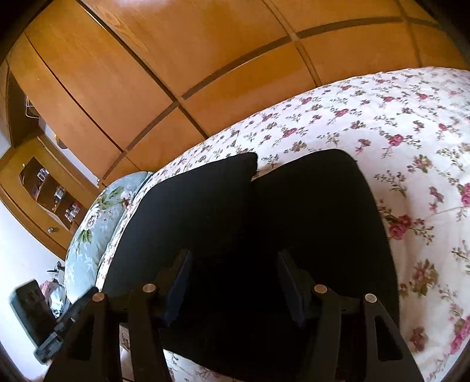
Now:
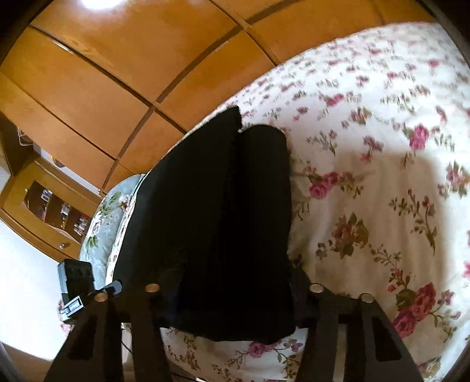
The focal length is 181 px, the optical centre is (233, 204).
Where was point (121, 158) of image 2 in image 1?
[130, 151]
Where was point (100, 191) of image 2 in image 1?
[99, 182]
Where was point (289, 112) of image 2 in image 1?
[349, 141]
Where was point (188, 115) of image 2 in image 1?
[213, 119]
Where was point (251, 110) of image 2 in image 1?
[299, 127]
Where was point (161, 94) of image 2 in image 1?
[189, 90]
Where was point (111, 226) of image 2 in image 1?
[109, 222]
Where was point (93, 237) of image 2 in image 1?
[87, 231]
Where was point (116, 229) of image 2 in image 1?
[113, 227]
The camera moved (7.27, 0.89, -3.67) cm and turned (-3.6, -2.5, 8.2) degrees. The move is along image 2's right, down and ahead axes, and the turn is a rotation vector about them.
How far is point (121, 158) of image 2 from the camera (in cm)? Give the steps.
Match in image 1: (130, 151)
Lens distortion: too large to triangulate
Depth by eye: about 70.1 cm
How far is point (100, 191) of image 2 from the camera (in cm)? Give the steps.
Match in image 1: (99, 182)
Lens distortion: too large to triangulate
Depth by eye: about 93.9 cm
